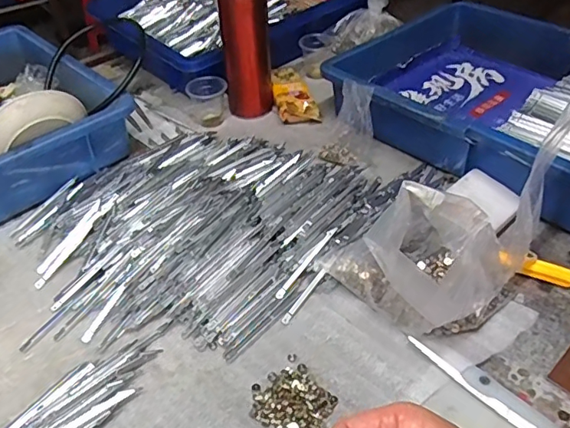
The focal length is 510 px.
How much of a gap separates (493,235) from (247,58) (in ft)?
1.177

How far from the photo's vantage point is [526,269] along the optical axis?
1.452 ft

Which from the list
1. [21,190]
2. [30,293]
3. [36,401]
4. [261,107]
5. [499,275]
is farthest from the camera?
[261,107]

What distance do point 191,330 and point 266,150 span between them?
0.227 meters

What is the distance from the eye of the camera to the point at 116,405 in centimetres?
37.2

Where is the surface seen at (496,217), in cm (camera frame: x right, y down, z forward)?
(19.8, 0.3, 47.7)

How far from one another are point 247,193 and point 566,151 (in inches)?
12.55

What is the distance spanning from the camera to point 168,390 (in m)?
0.385

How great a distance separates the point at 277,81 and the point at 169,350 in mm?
404

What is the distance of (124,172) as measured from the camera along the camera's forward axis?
0.572m

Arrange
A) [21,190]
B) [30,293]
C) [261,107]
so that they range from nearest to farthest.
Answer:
[30,293] → [21,190] → [261,107]

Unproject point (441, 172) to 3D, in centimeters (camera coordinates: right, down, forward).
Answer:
(17.1, -4.6, 55.6)

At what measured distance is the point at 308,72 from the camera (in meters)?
0.737

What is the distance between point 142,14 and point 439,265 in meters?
0.578

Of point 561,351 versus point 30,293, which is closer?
point 561,351

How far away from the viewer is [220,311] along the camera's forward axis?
1.388 feet

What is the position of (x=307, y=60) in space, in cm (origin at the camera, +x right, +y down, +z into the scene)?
(3.3, -22.3, 74.3)

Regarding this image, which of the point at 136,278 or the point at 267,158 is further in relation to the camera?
the point at 267,158

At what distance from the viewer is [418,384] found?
36.9 cm

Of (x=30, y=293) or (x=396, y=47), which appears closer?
(x=30, y=293)

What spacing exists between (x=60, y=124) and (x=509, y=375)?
468mm

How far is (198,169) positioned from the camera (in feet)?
1.727

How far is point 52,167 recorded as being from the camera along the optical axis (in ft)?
1.794
